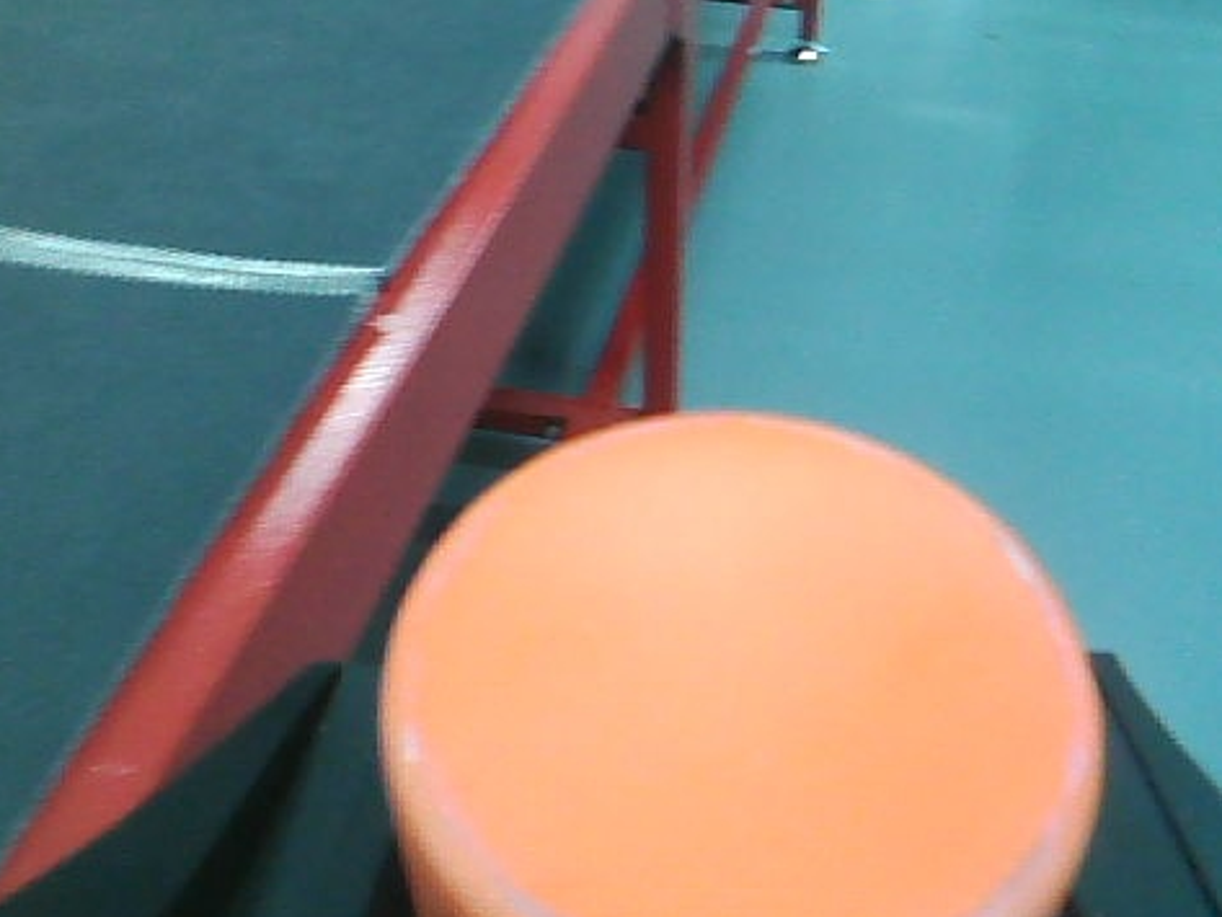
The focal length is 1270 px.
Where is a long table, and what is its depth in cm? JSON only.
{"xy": [453, 373], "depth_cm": 66.9}
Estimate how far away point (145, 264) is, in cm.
69.7
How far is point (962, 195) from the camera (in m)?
2.322
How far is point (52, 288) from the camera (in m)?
0.692
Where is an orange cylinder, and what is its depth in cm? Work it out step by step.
Location: (742, 747)
Edge pixels: (381, 732), (1104, 732)
Size in the image = 1104 - 381 = 723 px
Physical size ≈ 4.7 cm
Depth = focal length · physical size / size in the image = 1270 · 4.7 / 723 = 8.3 cm
